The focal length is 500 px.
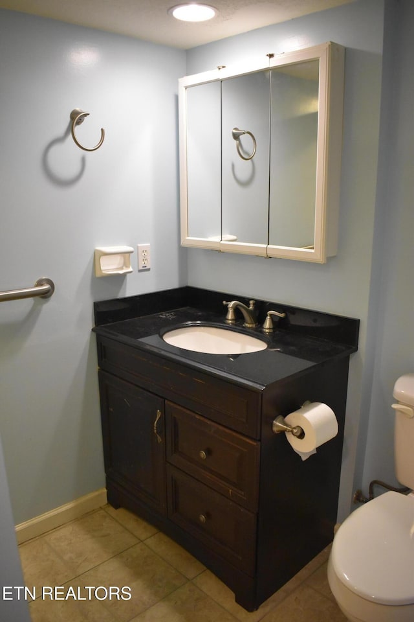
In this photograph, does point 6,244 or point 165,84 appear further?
point 165,84

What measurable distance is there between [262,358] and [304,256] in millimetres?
413

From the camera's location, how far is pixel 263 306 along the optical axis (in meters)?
2.15

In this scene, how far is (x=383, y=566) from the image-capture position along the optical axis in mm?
1376

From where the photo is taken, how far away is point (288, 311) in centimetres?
207

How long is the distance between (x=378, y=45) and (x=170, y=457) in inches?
63.7

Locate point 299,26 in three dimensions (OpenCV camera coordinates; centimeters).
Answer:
(34, -103, 182)

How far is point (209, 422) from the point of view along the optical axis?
1717 mm

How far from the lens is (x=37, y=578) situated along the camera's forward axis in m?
1.91

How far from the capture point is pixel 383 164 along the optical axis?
5.72 ft

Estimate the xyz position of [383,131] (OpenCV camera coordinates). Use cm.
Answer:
(60, -61, 171)

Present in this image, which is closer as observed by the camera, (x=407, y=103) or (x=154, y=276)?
(x=407, y=103)

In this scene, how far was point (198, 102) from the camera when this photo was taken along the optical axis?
2.15 meters

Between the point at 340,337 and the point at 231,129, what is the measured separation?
959mm

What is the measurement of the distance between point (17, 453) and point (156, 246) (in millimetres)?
1069

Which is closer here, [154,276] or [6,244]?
[6,244]

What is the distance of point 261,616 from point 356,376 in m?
0.90

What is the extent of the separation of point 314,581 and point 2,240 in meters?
1.72

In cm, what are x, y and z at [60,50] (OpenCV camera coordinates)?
(-55, -97, 188)

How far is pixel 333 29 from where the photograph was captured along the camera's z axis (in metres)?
1.73

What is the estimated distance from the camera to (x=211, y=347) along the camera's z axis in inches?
85.2
